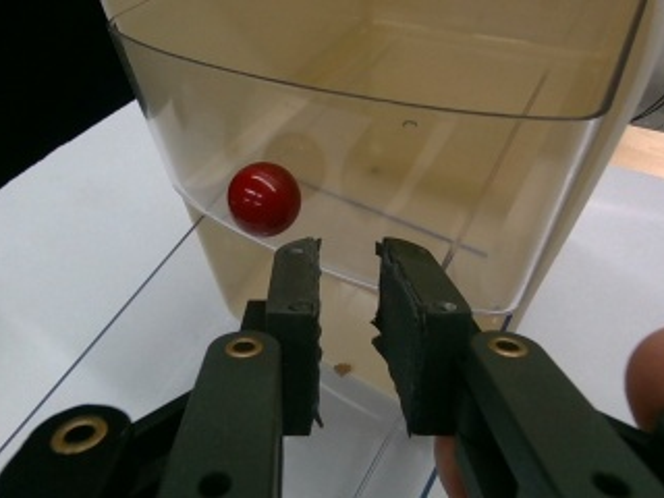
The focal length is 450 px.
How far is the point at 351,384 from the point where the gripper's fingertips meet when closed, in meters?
0.12

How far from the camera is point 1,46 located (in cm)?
61.5

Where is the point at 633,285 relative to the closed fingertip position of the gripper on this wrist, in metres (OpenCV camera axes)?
(0.157, 0.013, 0.134)

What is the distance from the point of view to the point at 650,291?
24.3 centimetres

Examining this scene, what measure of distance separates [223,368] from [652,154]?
410 mm

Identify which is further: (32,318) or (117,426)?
(32,318)

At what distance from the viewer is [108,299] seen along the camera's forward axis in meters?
0.26

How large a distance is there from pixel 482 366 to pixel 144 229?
282 mm

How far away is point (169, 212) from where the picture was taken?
31.3cm

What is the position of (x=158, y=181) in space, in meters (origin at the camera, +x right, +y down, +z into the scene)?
(-0.132, -0.051, 0.338)

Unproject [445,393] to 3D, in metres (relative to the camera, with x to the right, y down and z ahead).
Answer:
(0.019, 0.025, 0.078)

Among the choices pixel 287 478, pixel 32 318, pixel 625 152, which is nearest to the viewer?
pixel 287 478

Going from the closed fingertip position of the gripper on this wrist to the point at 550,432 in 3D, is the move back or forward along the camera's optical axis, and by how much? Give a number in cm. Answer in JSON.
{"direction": "back", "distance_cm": 5.8}

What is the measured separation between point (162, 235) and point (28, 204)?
4.81 inches

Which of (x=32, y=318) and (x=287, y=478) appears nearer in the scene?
(x=287, y=478)

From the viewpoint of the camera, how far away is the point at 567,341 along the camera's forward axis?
227 millimetres

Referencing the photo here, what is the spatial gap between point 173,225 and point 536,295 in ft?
0.75

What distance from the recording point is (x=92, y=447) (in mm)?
54

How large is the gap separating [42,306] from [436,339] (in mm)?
270

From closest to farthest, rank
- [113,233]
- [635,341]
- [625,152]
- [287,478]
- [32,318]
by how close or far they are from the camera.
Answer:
[287,478]
[635,341]
[32,318]
[113,233]
[625,152]

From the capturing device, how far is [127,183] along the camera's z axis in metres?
0.34

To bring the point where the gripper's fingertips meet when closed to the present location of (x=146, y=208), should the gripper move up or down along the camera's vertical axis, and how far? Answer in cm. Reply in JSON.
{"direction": "up", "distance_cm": 3.6}

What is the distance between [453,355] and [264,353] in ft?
0.10

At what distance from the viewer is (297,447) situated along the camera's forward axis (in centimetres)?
20.1

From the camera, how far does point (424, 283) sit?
0.08 meters

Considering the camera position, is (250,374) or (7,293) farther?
(7,293)

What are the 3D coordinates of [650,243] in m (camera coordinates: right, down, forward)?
(0.182, -0.003, 0.264)
